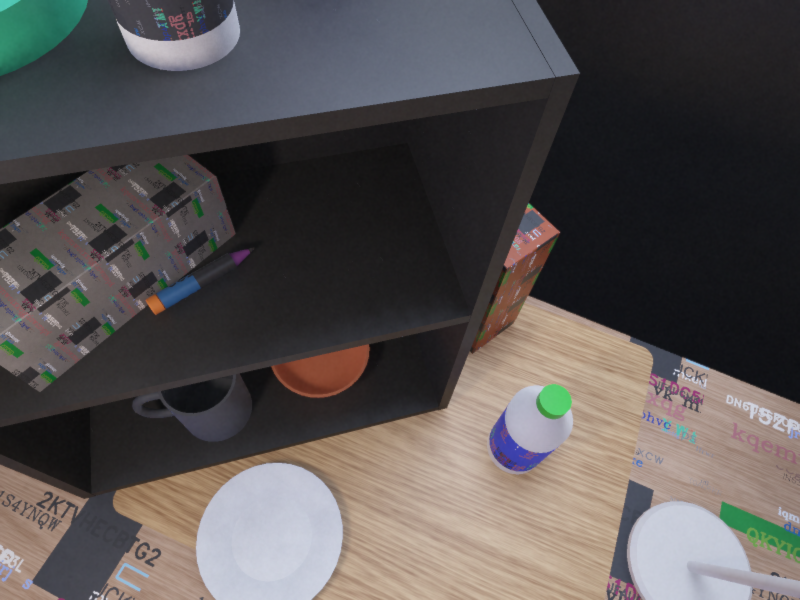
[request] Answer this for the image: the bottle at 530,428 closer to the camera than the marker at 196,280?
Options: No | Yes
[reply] No
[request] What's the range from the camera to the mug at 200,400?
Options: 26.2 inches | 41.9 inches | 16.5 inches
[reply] 26.2 inches
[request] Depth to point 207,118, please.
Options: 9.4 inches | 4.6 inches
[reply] 9.4 inches
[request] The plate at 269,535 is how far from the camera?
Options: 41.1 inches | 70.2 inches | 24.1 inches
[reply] 24.1 inches
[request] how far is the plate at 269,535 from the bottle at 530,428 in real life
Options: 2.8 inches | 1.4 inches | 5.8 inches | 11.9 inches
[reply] 11.9 inches
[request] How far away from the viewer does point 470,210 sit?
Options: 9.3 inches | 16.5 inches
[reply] 16.5 inches
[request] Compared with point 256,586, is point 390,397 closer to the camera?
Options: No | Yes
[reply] No
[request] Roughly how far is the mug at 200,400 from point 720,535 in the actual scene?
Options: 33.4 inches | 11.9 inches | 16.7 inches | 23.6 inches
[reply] 23.6 inches
